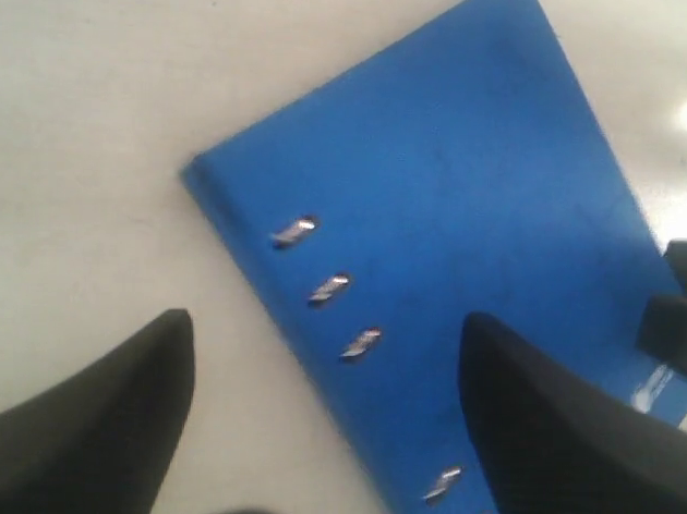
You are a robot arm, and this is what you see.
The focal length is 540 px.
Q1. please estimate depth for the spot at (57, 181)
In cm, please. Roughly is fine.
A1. 14

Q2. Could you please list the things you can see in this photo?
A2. A blue binder-like object with metal rings, dark gripper fingers, and a pale surface

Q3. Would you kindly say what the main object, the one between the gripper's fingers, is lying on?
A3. On a pale, smooth surface

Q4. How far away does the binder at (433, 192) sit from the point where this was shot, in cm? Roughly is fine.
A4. 18

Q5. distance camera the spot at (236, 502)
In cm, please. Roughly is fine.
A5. 16

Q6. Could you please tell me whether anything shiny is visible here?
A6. Yes

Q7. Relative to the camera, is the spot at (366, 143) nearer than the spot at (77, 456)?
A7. No.

